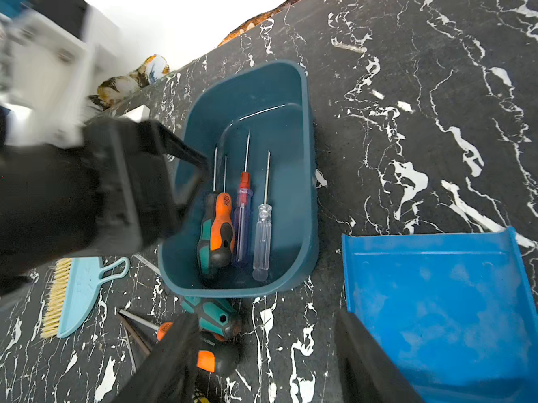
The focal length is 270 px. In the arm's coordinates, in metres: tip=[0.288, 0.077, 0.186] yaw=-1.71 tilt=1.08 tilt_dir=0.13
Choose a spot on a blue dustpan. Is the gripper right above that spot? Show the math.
Blue dustpan: at (445, 311)
Spot straight below the gripper: (360, 340)
Error right in the picture: about 0.066 m
Error up in the picture: about 0.017 m
Picture right, in the arm's axes = (cos(yaw), sin(yaw)) = (cos(-1.71), sin(-1.71)) = (-0.139, -0.990)
Picture up, in the arm's axes = (-sin(yaw), cos(yaw)) = (0.990, -0.139)
Move = error right * picture right + error up * picture up = 0.066 * (-0.139, -0.990) + 0.017 * (0.990, -0.139) = (0.008, -0.068) m
Target = tip + move = (0.288, 0.077) + (0.008, -0.068) = (0.296, 0.009) m
Length of the move = sqrt(0.008^2 + (-0.068)^2) = 0.068 m
Lined up (within 0.02 m)? 0.068 >= 0.02, so no
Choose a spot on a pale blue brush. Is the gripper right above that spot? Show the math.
Pale blue brush: at (75, 294)
Spot straight below the gripper: (360, 340)
Error right in the picture: about -0.404 m
Error up in the picture: about 0.058 m
Picture right, in the arm's axes = (cos(yaw), sin(yaw)) = (cos(-1.71), sin(-1.71)) = (-0.139, -0.990)
Picture up, in the arm's axes = (-sin(yaw), cos(yaw)) = (0.990, -0.139)
Move = error right * picture right + error up * picture up = -0.404 * (-0.139, -0.990) + 0.058 * (0.990, -0.139) = (0.114, 0.392) m
Target = tip + move = (0.288, 0.077) + (0.114, 0.392) = (0.402, 0.469) m
Length of the move = sqrt(0.114^2 + 0.392^2) = 0.408 m
Lined up (within 0.02 m)? 0.408 >= 0.02, so no
